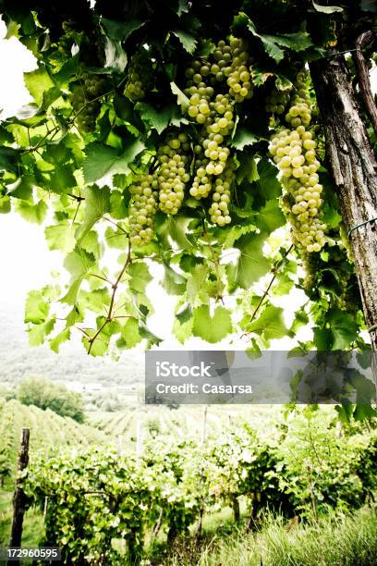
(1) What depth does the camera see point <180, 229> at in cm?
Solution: Approx. 90.8 cm.
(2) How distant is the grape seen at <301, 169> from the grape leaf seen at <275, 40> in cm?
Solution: Approx. 17.5 cm.
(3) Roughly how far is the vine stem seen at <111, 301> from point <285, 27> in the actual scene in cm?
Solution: Approx. 50.0 cm.
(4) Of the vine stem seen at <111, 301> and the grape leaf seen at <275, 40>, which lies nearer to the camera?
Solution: The grape leaf.
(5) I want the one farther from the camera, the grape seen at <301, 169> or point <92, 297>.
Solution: Point <92, 297>.
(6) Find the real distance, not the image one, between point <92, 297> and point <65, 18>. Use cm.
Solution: Approx. 50.6 cm.
